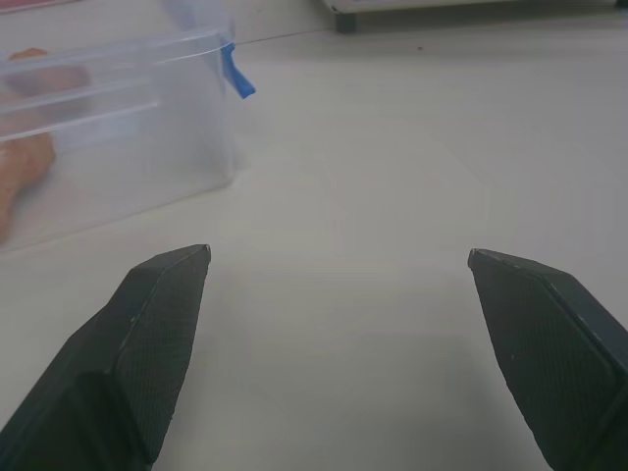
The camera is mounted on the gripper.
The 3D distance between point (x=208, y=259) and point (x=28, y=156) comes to 10.2cm.
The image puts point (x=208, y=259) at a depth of 9.9cm.
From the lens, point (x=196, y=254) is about 9.2cm away.
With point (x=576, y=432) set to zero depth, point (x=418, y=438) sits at 2.4cm.
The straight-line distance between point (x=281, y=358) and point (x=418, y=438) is 3.8cm.
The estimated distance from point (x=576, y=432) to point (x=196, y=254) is 8.1cm.
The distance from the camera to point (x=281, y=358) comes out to 10.3cm.
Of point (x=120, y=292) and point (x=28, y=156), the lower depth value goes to point (x=120, y=292).
